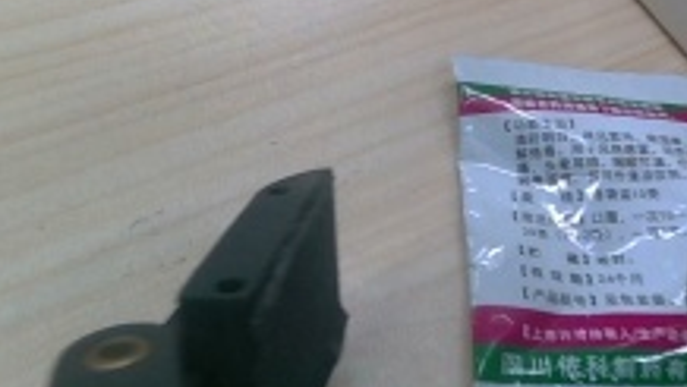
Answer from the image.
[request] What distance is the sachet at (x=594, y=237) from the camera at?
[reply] 13.3 cm
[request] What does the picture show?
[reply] A shiny packet printed with Chinese text lies on a light wood-grain surface, with a dark gripper part at the lower left.
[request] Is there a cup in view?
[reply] No, there's no cup.
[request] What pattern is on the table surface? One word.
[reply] Woodgrain
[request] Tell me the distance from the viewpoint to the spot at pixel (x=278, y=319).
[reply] 7.5 cm
